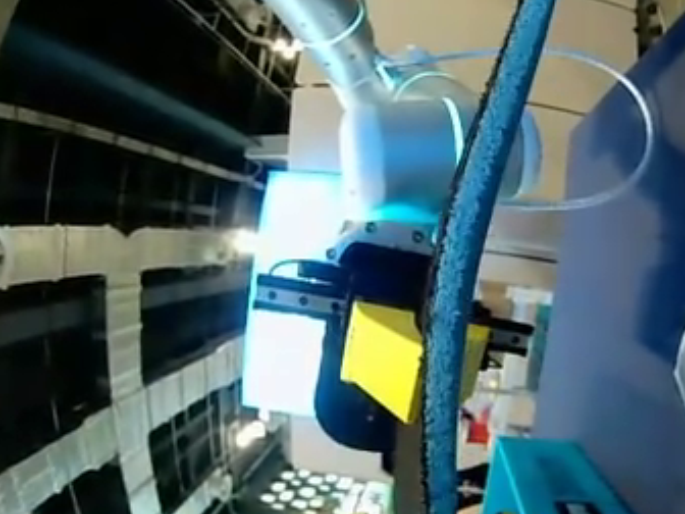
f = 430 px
Q1. Does the camera see the blue-edged insole at (453, 360) from a shorter distance than the spot at pixel (155, 364)?
(A) No
(B) Yes
A1. B

Q2. Tell me how far into the scene the spot at pixel (647, 455) sits, measured from the camera.
(A) 0.350 m
(B) 0.769 m
A2. A

Q3. How far off is the spot at pixel (527, 374) from whoever took this picture?
(A) 3.502 m
(B) 6.714 m
(C) 1.827 m
A3. C

Q4. For this image, determine the depth of the spot at pixel (107, 349).
(A) 1.281 m
(B) 4.342 m
(C) 0.696 m
(D) 2.358 m
A4. B

Q5. Could you estimate how far the spot at pixel (341, 282) is from the camera?
(A) 0.549 m
(B) 0.205 m
(C) 0.335 m
A5. B

Q6. Depth ordering question: the spot at pixel (82, 329) in front of the spot at pixel (380, 141) relative to the camera?
(A) Yes
(B) No
A6. B

